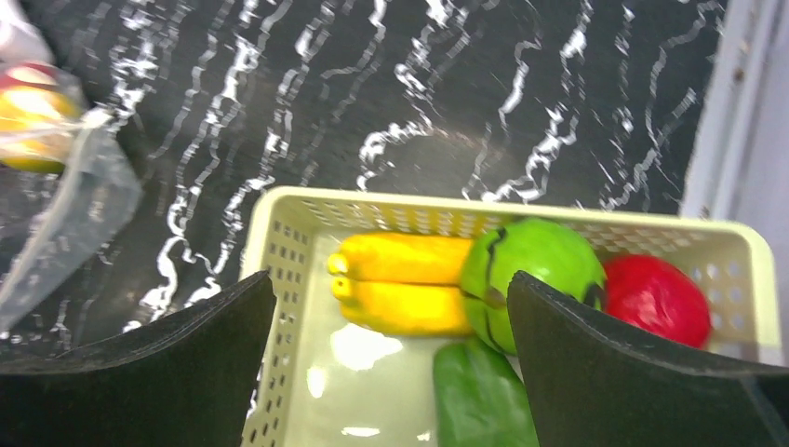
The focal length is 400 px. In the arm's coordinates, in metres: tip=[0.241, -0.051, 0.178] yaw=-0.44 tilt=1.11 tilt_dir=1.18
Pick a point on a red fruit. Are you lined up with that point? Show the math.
Red fruit: at (656, 297)
Going straight down, the gripper lands at: (408, 297)
Error right in the image ~ 0.141 m
Error up in the image ~ -0.003 m
Image right, in the arm's axes = (cos(yaw), sin(yaw)) = (cos(-0.44), sin(-0.44)) = (0.905, -0.426)
Image up, in the arm's axes = (-sin(yaw), cos(yaw)) = (0.426, 0.905)
Move = error right * image right + error up * image up = 0.141 * (0.905, -0.426) + (-0.003) * (0.426, 0.905) = (0.126, -0.063) m
Target = tip + move = (0.241, -0.051) + (0.126, -0.063) = (0.367, -0.114) m
Length of the move = sqrt(0.126**2 + (-0.063)**2) = 0.141 m
Lined up (within 0.02 m)? 0.141 >= 0.02, so no
